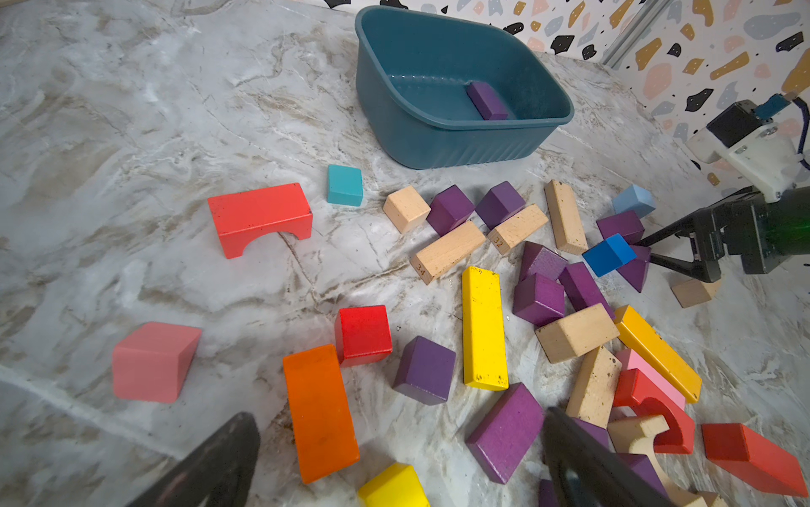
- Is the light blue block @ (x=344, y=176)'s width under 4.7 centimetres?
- Yes.
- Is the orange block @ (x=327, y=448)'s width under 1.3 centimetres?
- No.
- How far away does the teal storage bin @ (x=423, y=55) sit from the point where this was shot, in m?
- Roughly 0.346 metres.
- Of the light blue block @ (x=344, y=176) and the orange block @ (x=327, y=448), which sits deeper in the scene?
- The light blue block.
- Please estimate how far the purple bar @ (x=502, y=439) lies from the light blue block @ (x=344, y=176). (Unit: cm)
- Roughly 21.4 centimetres.
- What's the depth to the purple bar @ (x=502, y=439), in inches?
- Roughly 7.3 inches.
